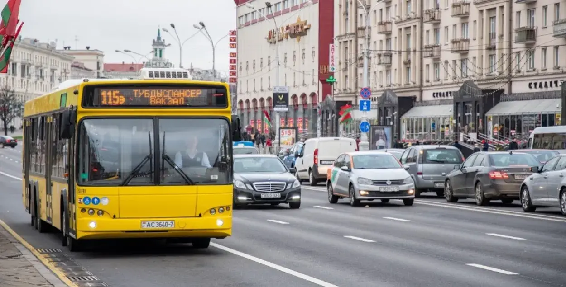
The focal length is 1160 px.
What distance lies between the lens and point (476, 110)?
68000 millimetres

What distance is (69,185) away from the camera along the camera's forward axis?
52.8 feet

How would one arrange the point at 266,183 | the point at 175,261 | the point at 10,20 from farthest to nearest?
1. the point at 266,183
2. the point at 10,20
3. the point at 175,261

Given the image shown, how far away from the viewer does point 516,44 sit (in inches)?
2539

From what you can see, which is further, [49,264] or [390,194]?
[390,194]

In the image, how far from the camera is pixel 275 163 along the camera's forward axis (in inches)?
1153

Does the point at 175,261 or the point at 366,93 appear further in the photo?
the point at 366,93

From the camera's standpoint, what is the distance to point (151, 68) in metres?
17.9

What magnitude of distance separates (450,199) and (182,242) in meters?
14.9

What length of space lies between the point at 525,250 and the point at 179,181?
499 centimetres

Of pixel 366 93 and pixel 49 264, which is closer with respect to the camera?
pixel 49 264

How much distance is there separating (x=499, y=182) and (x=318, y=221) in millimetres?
6867

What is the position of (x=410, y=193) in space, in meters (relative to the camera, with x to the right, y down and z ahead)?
(3.22, 1.27, 29.30)

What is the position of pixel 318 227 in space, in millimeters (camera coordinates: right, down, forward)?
(667, 1572, 21734)

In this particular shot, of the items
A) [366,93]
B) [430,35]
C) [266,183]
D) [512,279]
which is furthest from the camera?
[430,35]

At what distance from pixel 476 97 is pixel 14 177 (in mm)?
27180

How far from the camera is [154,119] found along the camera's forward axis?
15664 mm

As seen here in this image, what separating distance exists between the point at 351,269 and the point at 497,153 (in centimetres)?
1625

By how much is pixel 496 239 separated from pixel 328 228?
13.0 feet

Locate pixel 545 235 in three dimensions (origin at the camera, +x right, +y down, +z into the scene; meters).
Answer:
(4.36, 1.53, 19.22)

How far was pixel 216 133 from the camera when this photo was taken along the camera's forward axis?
622 inches

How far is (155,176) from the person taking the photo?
50.6 feet

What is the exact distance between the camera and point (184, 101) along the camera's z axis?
15.8 meters
